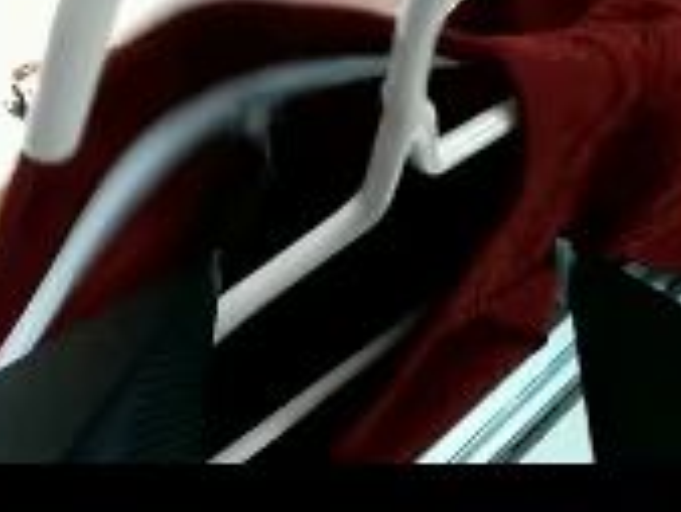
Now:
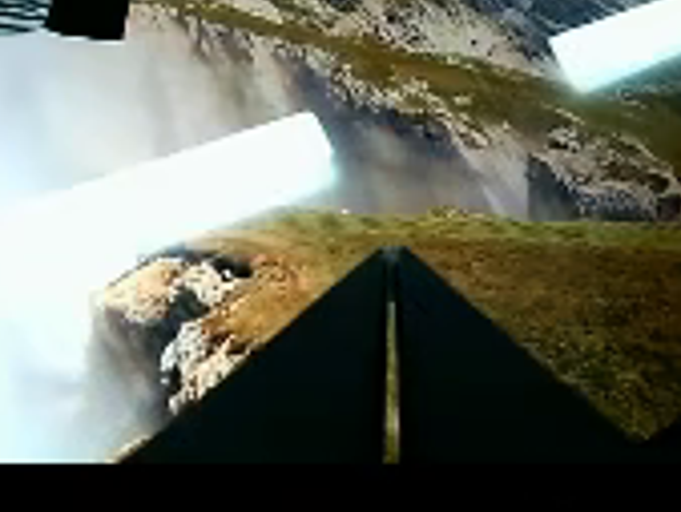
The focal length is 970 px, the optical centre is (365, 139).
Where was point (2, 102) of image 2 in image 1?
out of view
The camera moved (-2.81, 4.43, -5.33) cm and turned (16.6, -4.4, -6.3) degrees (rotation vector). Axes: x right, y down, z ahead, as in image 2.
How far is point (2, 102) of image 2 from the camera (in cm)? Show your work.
In image 1: out of view, so can't triangulate
Estimated depth ≈ 64.3 cm
